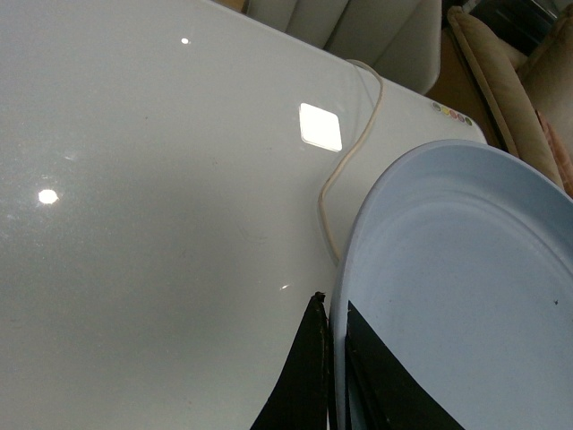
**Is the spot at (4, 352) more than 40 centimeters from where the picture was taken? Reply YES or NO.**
NO

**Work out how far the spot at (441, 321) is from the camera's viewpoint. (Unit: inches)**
Roughly 5 inches.

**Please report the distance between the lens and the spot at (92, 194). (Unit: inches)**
I'd estimate 13 inches.

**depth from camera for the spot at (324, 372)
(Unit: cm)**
Estimated at 7 centimeters.

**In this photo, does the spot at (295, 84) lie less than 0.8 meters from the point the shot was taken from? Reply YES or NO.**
YES

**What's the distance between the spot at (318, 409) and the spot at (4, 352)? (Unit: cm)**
approx 30 centimeters

